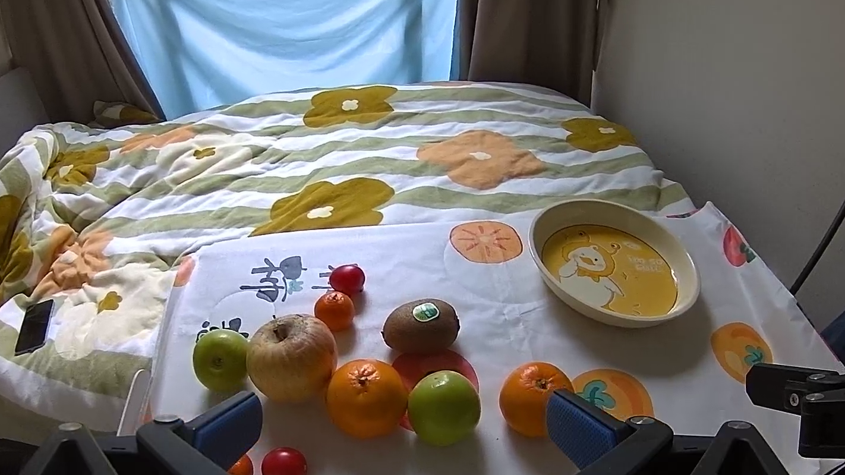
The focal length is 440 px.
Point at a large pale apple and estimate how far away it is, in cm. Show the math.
Position in the image: (290, 358)
Opposite edges: (246, 358), (336, 358)
Span in the image = 336 − 246 = 90 px
True span ≈ 6.8 cm
Distance from the camera = focal length × true span / span in the image = 440 × 6.8 / 90 = 33.2 cm
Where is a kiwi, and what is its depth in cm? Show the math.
Position in the image: (426, 326)
Opposite edges: (383, 326), (459, 326)
Span in the image = 459 − 383 = 76 px
True span ≈ 6.4 cm
Distance from the camera = focal length × true span / span in the image = 440 × 6.4 / 76 = 37.1 cm
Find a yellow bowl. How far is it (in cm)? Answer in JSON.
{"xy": [611, 215], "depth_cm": 49.0}
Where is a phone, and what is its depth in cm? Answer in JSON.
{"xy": [32, 331], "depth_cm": 62.2}
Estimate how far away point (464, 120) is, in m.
1.126
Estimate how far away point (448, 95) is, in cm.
121.9
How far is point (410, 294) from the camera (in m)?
0.434
